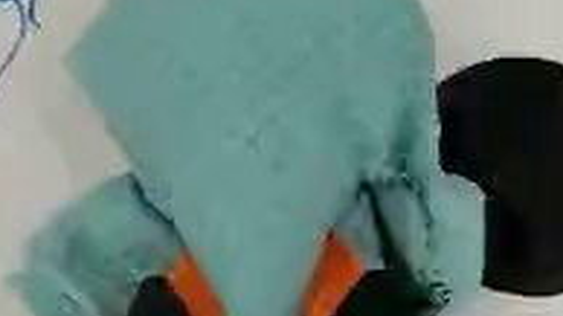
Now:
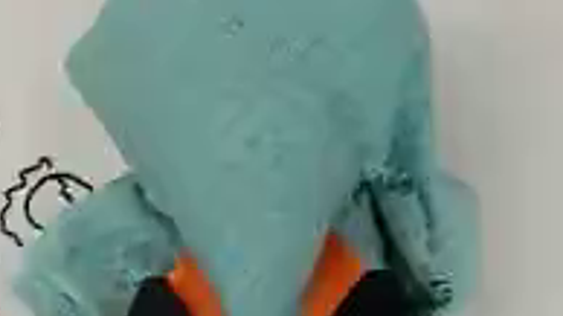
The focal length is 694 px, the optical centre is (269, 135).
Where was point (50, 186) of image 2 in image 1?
out of view
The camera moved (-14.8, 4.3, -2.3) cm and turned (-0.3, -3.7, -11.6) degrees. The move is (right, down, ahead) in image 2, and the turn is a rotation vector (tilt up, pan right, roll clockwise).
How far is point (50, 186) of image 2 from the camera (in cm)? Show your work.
Same point in image 1: out of view, so can't triangulate
Depth ≈ 32.2 cm
